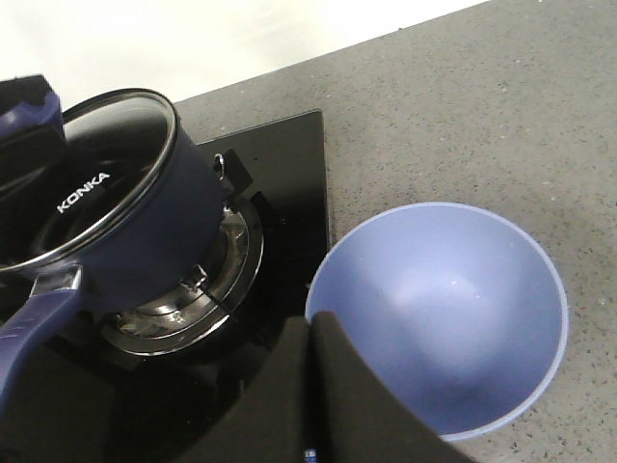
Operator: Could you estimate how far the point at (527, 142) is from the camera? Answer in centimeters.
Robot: It's 41 centimetres away.
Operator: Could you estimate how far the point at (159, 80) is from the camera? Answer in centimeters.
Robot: It's 61 centimetres away.
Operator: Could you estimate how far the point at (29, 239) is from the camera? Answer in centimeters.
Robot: It's 31 centimetres away.
